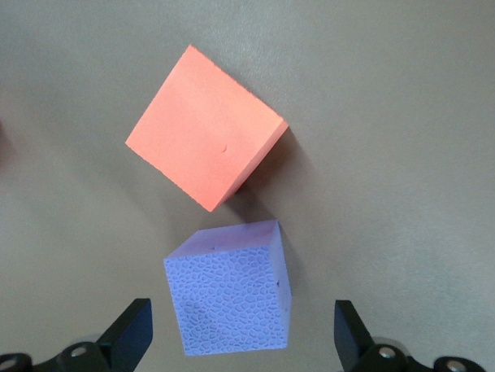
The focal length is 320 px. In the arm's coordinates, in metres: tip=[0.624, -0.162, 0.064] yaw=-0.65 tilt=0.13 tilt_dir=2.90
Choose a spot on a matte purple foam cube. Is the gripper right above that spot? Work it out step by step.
Matte purple foam cube: at (226, 274)
Going straight down, the gripper lands at: (246, 309)
Gap right in the picture ≈ -0.010 m
Gap up in the picture ≈ 0.020 m
Picture right, in the arm's axes = (cos(yaw), sin(yaw)) = (cos(-0.65), sin(-0.65)) = (0.796, -0.605)
Picture up, in the arm's axes = (-sin(yaw), cos(yaw)) = (0.605, 0.796)
Move = gap right × picture right + gap up × picture up = -0.010 × (0.796, -0.605) + 0.020 × (0.605, 0.796) = (0.004, 0.022) m
Goal = tip + move = (0.624, -0.162) + (0.004, 0.022) = (0.628, -0.140) m
Distance to move = √(0.004² + 0.022²) = 0.022 m
Lined up (within 0.02 m)? 0.022 ≥ 0.02, so no
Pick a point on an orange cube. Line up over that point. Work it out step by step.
Orange cube: at (205, 130)
Going straight down, the gripper lands at: (246, 309)
Gap right in the picture ≈ -0.017 m
Gap up in the picture ≈ 0.097 m
Picture right, in the arm's axes = (cos(yaw), sin(yaw)) = (cos(-0.65), sin(-0.65)) = (0.796, -0.605)
Picture up, in the arm's axes = (-sin(yaw), cos(yaw)) = (0.605, 0.796)
Move = gap right × picture right + gap up × picture up = -0.017 × (0.796, -0.605) + 0.097 × (0.605, 0.796) = (0.045, 0.087) m
Goal = tip + move = (0.624, -0.162) + (0.045, 0.087) = (0.669, -0.075) m
Distance to move = √(0.045² + 0.087²) = 0.098 m
Lined up to begin with (within 0.02 m)? 0.098 ≥ 0.02, so no
